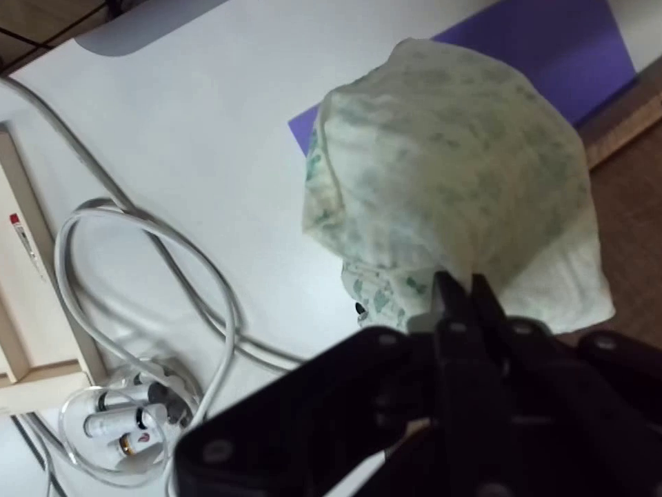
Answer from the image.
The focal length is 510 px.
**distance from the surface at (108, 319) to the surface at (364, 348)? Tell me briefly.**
Somewhere around 50.6 centimeters.

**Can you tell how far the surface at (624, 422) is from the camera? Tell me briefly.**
Around 8.3 centimeters.

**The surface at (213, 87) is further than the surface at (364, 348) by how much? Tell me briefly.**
The surface at (213, 87) is 33.4 centimeters farther back.

